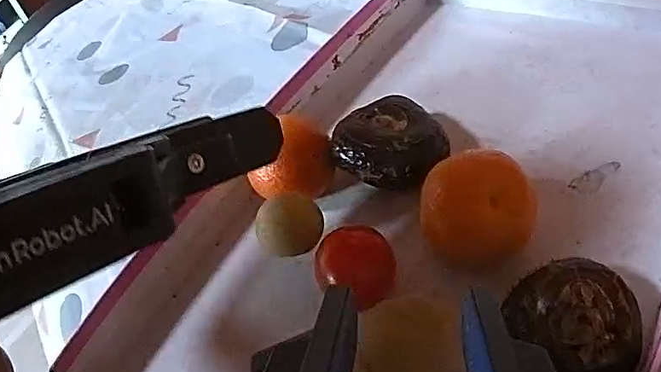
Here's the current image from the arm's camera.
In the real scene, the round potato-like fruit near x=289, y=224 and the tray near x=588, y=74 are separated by 6.1 in, point to point.
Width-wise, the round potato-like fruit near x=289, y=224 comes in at 1.1 in.
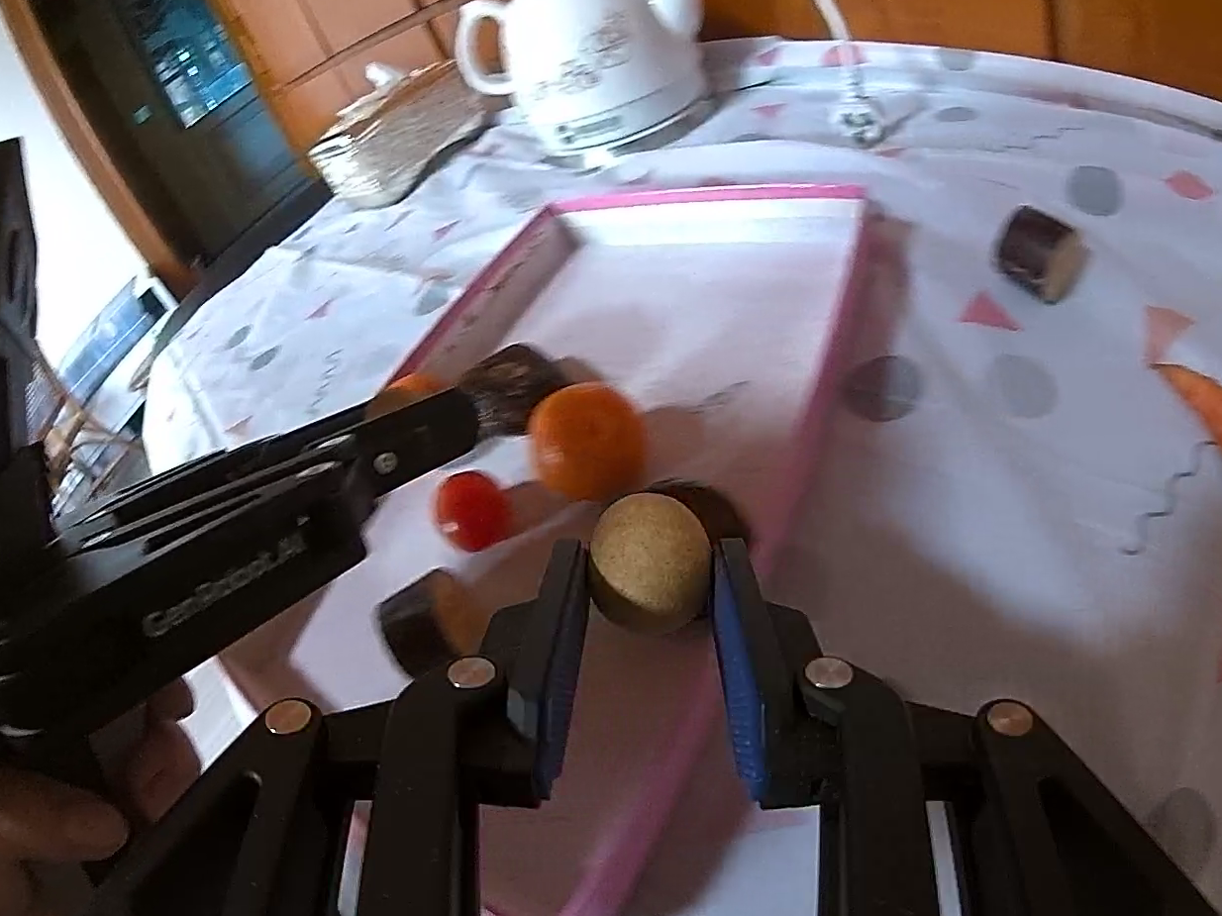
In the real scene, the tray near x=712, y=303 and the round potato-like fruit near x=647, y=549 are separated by 7.1 in, point to point.
